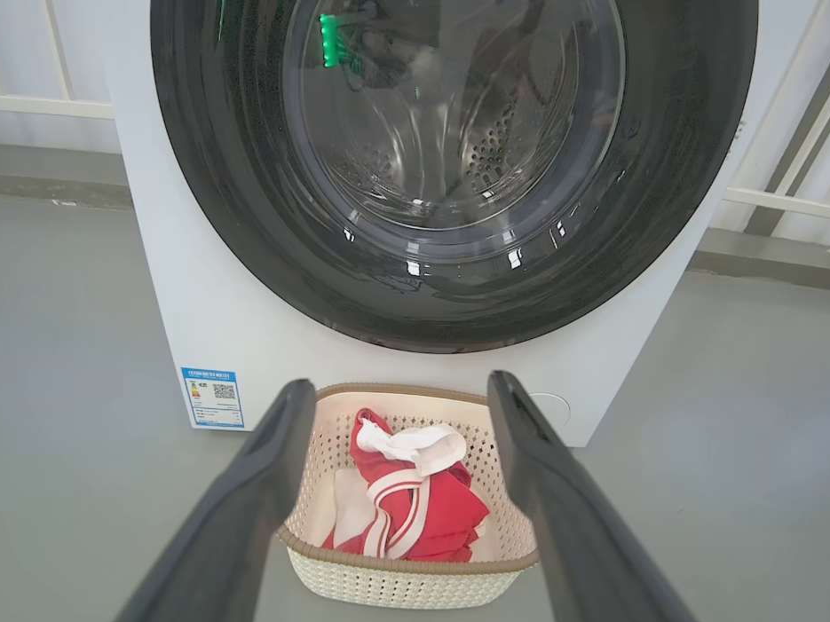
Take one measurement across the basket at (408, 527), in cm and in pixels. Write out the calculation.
Actual span ≈ 23.2 cm
Edge pixels: (403, 608), (417, 387)
Span in the image = sqrt((417 - 403)^2 + (608 - 387)^2) = 221 px
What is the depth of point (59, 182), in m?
1.012
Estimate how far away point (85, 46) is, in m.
0.956
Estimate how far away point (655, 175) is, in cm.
37.5
